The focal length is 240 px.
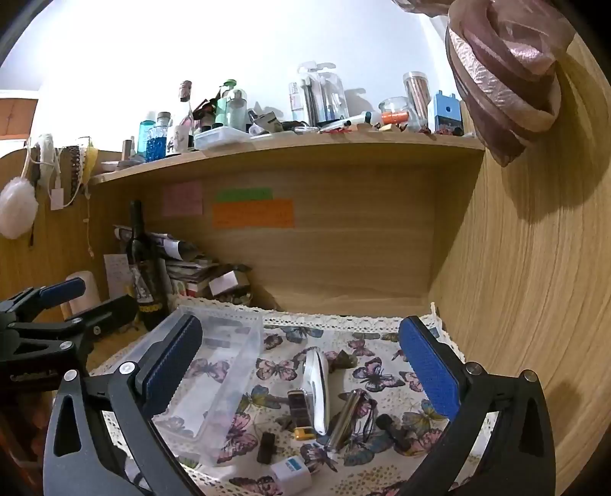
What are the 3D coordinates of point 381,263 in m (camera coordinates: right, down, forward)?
(0.182, 0.023, 0.504)

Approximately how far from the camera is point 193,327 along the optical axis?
0.090m

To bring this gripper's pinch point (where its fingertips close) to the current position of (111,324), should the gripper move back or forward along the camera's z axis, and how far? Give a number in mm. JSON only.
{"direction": "back", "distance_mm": 28}

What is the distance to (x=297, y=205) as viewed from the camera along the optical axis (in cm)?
51.3

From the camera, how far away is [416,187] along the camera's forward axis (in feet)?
1.473

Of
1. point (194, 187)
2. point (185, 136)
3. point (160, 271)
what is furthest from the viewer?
point (194, 187)

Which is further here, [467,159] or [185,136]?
[185,136]

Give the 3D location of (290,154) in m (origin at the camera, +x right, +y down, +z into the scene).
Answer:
(-0.014, -0.149, 0.334)

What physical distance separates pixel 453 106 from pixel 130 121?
0.909 metres

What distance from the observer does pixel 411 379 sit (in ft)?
0.973

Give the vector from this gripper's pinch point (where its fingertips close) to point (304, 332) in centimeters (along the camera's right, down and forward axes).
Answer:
(0.8, 12.1, 32.1)

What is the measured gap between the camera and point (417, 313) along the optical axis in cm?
50.4

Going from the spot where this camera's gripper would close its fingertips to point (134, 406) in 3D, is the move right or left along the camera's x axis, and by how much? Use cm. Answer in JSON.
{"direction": "left", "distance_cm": 4.7}

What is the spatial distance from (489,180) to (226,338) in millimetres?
508

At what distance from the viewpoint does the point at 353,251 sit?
1.678ft

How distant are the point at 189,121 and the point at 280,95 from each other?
0.237 meters

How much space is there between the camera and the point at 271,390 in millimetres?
299

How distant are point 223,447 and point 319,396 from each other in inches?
5.45

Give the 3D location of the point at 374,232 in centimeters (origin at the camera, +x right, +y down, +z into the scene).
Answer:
(16.2, -4.5, 49.2)

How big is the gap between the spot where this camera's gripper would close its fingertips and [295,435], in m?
0.195

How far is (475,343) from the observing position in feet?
0.811

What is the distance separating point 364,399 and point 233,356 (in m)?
0.231

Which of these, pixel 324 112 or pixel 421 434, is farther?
pixel 324 112

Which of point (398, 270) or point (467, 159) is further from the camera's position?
point (398, 270)

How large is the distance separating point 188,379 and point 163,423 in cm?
9.8

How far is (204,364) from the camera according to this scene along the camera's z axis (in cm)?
34.4

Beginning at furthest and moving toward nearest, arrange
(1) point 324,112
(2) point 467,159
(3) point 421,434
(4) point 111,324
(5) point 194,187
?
(5) point 194,187 → (1) point 324,112 → (2) point 467,159 → (3) point 421,434 → (4) point 111,324
